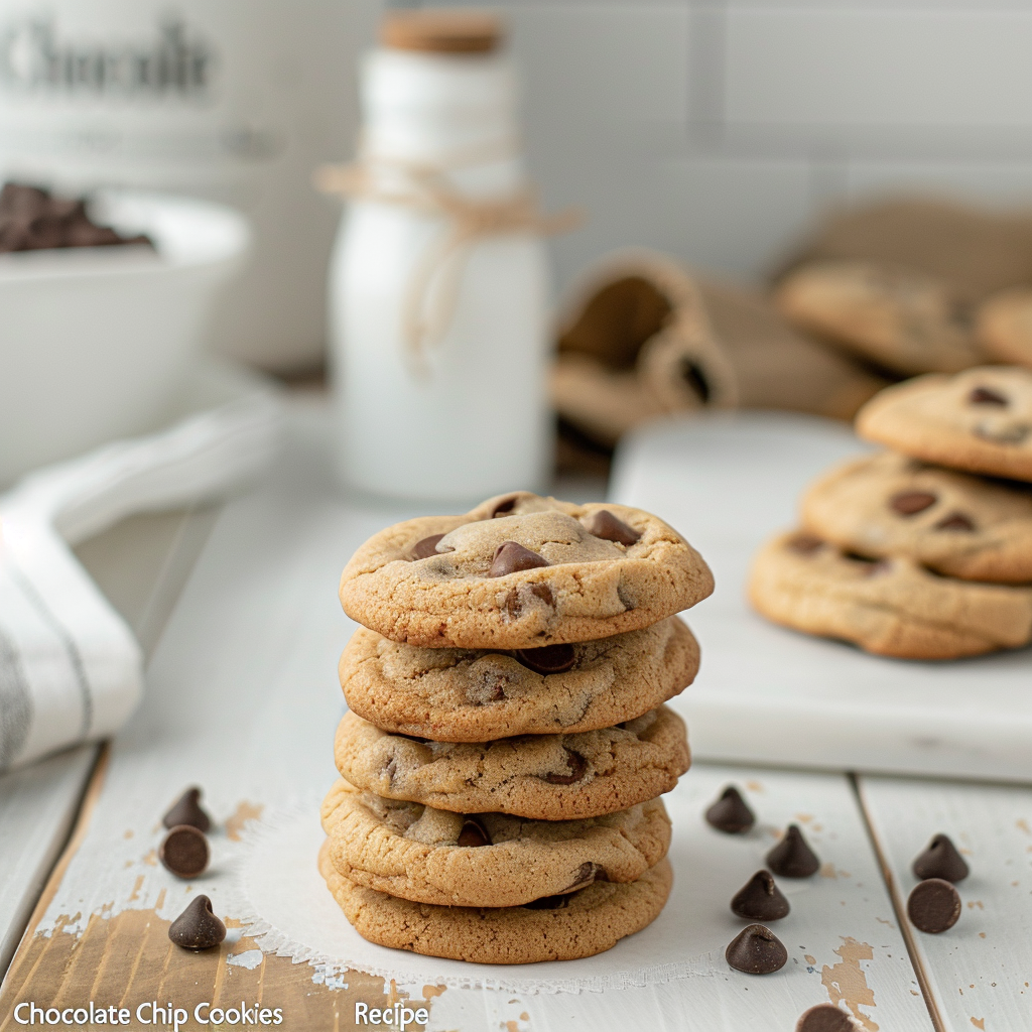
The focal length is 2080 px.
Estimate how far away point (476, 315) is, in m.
0.63
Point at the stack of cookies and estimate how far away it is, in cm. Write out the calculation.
Position in the image: (513, 728)
Opposite edges: (464, 958), (558, 505)
Apparent span = √((558 − 464)² + (958 − 505)²) = 463 px
Physical span ≈ 9.4 cm
Depth = focal length × physical span ÷ apparent span = 2080 × 9.4 ÷ 463 = 42.2 cm
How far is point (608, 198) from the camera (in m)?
0.84
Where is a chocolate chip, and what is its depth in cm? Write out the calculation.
Position in the image: (547, 657)
Opposite edges: (516, 657), (575, 658)
Apparent span = √((575 − 516)² + (658 − 657)²) = 59 px
Physical span ≈ 1.2 cm
Depth = focal length × physical span ÷ apparent span = 2080 × 1.2 ÷ 59 = 42.3 cm
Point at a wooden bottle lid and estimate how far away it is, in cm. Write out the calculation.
Position in the image: (440, 31)
Opposite edges: (380, 29), (501, 33)
Apparent span = √((501 − 380)² + (33 − 29)²) = 121 px
Physical span ≈ 3.6 cm
Depth = focal length × physical span ÷ apparent span = 2080 × 3.6 ÷ 121 = 61.9 cm
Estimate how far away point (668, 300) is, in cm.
70.3
